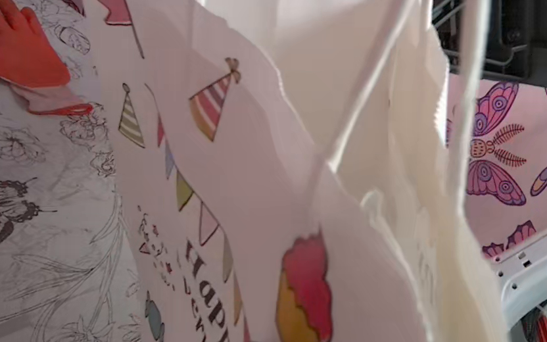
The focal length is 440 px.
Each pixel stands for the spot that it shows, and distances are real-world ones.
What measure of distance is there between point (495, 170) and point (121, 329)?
56.6 cm

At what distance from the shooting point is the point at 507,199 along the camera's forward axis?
70.0 centimetres

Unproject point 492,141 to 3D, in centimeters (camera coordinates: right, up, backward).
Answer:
(36.0, 4.3, -67.1)

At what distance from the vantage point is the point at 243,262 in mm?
107

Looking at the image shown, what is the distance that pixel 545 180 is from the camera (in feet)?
2.180

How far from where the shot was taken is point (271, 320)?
95 millimetres

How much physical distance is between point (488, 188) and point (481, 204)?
3.2 centimetres

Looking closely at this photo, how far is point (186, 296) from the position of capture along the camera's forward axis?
0.145m

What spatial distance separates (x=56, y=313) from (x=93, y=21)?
350 millimetres

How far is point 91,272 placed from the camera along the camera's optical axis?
18.79 inches

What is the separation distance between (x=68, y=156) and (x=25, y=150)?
0.130 feet

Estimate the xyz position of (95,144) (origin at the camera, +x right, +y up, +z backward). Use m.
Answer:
(-0.206, 0.034, -0.601)

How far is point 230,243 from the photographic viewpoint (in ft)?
0.369

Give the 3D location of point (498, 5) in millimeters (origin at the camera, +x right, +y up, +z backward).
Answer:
(108, 75, -191)

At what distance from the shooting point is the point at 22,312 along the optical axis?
1.404ft

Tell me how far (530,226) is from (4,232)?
0.716 m

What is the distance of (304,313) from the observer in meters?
0.085
